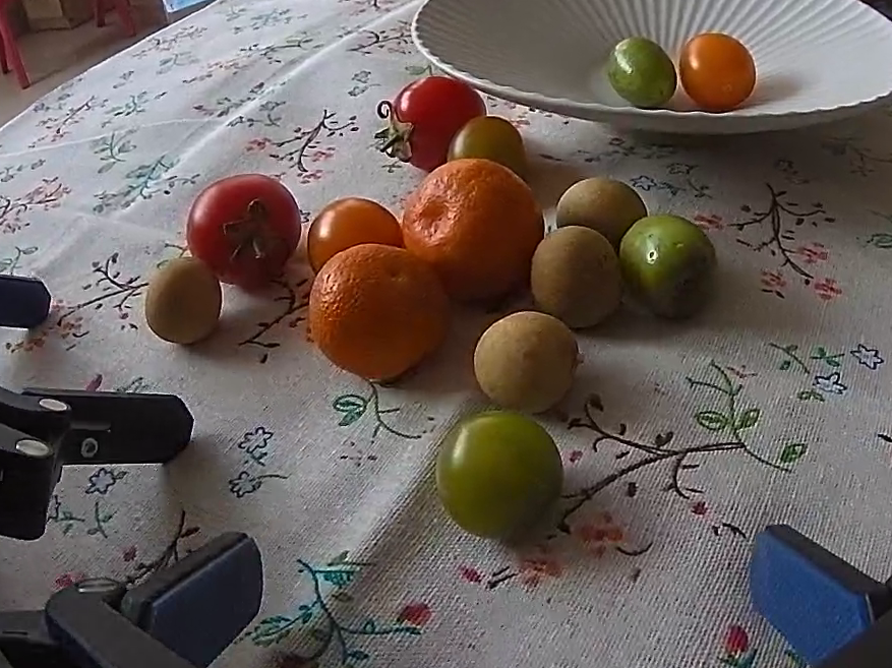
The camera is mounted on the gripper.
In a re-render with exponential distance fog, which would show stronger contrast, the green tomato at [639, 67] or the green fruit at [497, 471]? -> the green fruit
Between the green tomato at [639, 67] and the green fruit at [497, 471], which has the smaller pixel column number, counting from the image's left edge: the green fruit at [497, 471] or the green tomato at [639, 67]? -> the green fruit
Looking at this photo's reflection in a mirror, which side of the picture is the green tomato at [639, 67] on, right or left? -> left
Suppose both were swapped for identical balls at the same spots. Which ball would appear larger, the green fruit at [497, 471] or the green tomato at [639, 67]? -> the green fruit
